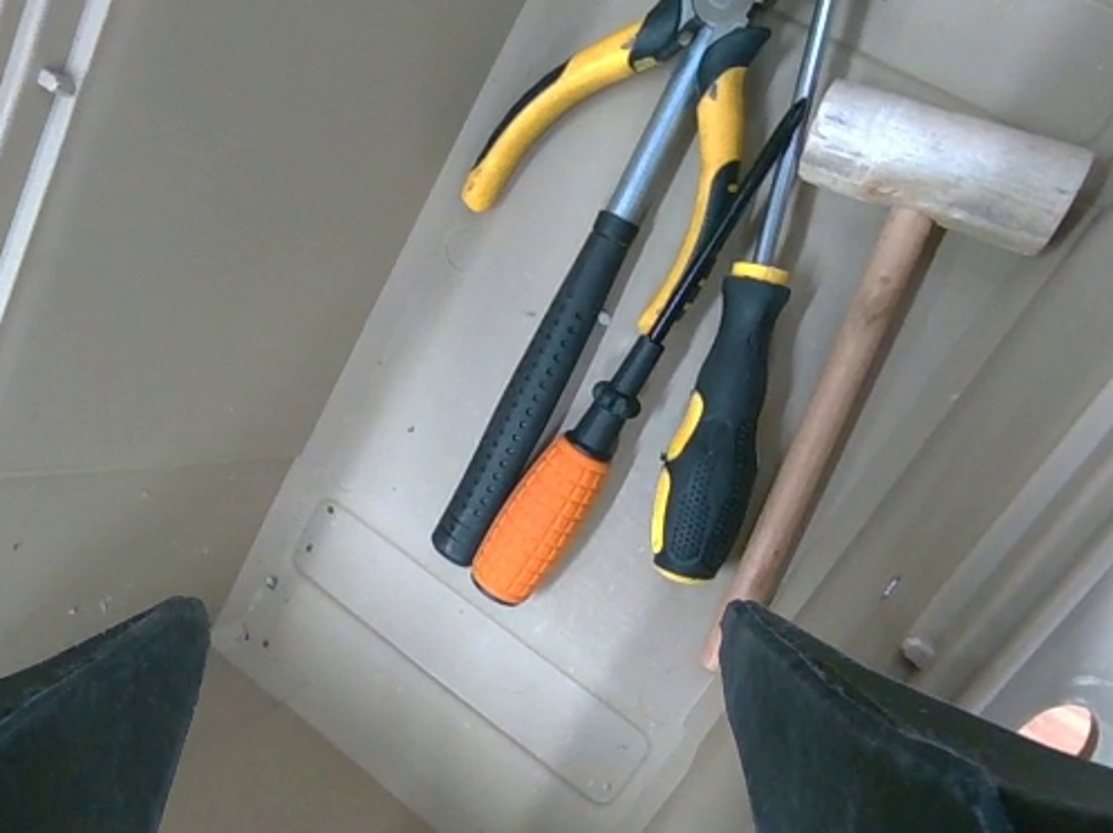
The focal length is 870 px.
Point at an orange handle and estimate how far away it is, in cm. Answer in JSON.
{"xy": [540, 516], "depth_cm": 30.0}
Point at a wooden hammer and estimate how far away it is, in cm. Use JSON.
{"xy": [999, 184], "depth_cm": 23.3}
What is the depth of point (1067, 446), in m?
0.123
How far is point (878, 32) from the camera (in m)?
0.263
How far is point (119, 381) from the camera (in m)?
0.247
